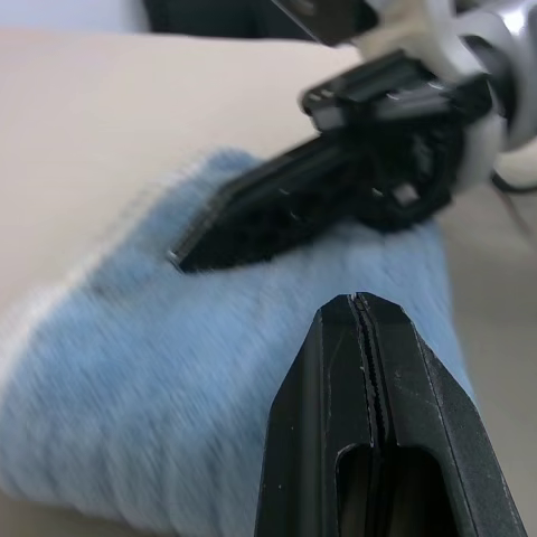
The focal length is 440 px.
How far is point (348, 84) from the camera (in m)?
0.13
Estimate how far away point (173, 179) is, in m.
0.16
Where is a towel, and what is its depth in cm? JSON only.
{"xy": [118, 396], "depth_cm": 9.5}
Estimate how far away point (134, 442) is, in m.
0.09
